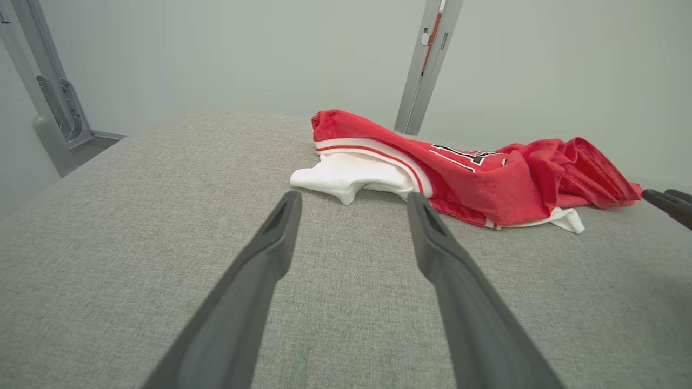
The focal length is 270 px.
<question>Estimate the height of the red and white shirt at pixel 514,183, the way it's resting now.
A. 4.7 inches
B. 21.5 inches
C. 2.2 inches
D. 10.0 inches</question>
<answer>C</answer>
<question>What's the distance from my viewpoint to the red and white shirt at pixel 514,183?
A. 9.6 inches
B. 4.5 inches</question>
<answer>A</answer>
